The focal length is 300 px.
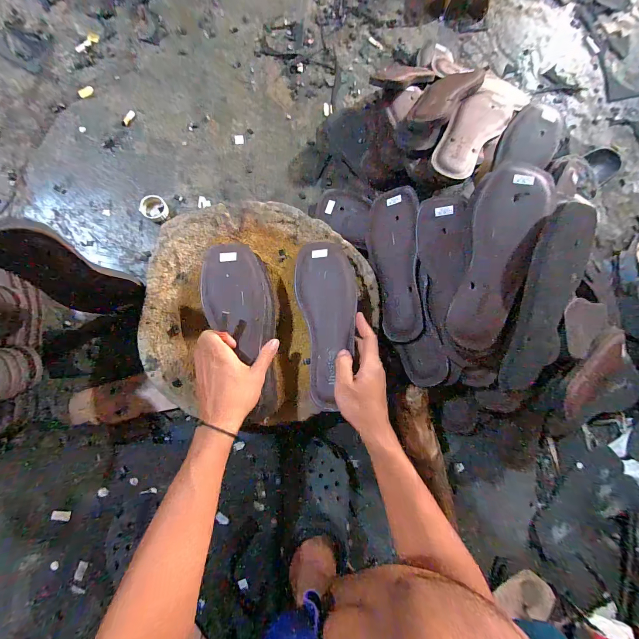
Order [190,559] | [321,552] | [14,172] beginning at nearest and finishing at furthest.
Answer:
[190,559] < [321,552] < [14,172]

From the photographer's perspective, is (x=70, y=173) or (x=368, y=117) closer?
(x=70, y=173)

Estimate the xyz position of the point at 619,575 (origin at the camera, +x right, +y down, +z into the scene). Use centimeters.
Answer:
(55.2, 47.0, 58.9)

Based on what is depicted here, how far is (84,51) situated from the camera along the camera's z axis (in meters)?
0.542

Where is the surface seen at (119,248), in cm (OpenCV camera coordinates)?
(-34.9, -12.5, 51.1)

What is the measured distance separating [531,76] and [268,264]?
760 mm

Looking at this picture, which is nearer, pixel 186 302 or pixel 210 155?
pixel 186 302

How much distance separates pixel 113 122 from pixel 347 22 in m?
0.535

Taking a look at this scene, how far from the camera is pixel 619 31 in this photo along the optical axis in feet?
2.396

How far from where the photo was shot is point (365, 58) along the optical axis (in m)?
0.642

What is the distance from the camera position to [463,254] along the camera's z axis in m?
0.436

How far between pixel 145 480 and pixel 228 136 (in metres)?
0.621

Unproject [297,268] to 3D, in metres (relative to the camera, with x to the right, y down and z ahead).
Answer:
(-0.035, -0.080, 0.466)

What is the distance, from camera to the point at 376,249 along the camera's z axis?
510 mm

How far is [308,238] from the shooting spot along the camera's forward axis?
1.598 feet

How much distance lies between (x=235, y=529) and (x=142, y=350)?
31.7cm

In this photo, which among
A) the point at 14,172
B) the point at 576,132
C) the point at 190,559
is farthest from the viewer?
the point at 576,132

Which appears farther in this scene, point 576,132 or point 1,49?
point 576,132

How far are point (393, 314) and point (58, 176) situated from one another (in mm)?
618

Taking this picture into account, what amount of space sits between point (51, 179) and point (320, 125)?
1.618 ft

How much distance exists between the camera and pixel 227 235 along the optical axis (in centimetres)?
47.1

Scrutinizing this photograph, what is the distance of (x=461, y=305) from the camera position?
1.466ft

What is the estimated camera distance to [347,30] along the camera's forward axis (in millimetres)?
641
